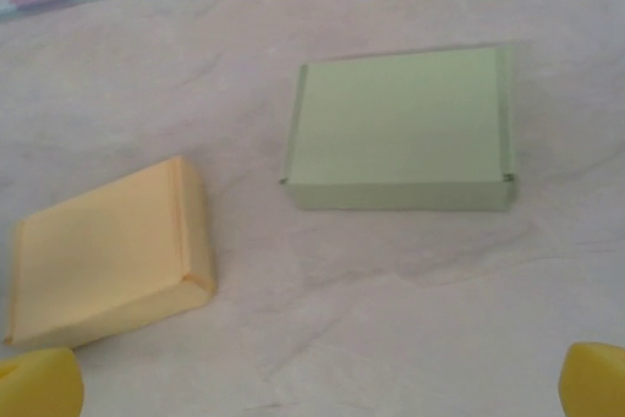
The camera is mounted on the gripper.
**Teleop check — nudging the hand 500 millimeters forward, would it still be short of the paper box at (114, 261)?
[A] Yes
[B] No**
B

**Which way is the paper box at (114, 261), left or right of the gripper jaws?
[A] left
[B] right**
A

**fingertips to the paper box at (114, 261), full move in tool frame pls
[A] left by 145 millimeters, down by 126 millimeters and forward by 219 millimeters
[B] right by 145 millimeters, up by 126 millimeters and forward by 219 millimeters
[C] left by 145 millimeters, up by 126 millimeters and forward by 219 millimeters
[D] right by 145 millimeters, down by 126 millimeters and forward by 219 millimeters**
A

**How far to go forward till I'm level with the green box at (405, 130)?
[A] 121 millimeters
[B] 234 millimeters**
B

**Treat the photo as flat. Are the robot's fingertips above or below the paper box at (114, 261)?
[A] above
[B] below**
B

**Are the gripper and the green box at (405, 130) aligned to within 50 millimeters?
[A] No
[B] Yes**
A

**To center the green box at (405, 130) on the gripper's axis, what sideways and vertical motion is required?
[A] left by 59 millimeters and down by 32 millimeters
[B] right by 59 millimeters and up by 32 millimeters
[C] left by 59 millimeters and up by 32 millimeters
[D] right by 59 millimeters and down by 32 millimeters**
D

